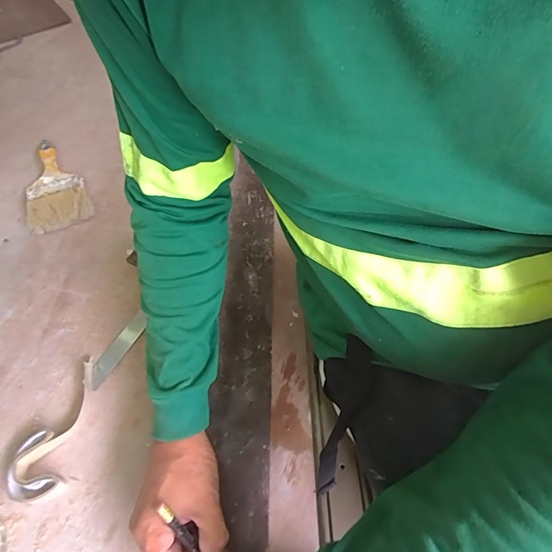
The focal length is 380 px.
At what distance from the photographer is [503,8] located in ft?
0.463

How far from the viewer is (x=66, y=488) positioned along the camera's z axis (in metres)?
0.459

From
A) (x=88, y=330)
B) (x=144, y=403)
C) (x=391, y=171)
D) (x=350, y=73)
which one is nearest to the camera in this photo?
(x=350, y=73)

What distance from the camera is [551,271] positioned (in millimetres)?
236

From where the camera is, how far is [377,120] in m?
0.200

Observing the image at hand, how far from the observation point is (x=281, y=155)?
0.225m

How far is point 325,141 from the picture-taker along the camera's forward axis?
0.216m

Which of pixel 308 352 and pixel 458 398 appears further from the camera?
pixel 308 352

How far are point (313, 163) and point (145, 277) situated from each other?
9.77 inches

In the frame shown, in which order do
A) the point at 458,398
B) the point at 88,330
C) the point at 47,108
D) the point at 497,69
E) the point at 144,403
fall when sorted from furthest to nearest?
the point at 47,108 → the point at 88,330 → the point at 144,403 → the point at 458,398 → the point at 497,69

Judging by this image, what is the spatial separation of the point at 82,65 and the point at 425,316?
105.5 centimetres

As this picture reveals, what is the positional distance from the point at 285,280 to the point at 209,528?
12.76 inches

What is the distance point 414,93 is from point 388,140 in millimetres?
29

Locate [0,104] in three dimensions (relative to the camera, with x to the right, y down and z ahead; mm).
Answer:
(-613, -384, 851)

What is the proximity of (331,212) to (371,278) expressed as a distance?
0.059 m

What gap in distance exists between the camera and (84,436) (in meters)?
0.487

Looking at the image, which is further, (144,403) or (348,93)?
(144,403)

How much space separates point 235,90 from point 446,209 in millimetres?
141

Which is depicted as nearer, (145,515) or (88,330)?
(145,515)

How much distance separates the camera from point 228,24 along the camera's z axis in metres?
0.191

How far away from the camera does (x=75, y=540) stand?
432 millimetres

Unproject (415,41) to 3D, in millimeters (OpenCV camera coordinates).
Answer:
(62, -105, 161)

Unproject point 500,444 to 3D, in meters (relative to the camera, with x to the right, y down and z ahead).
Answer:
(0.142, 0.105, 0.240)
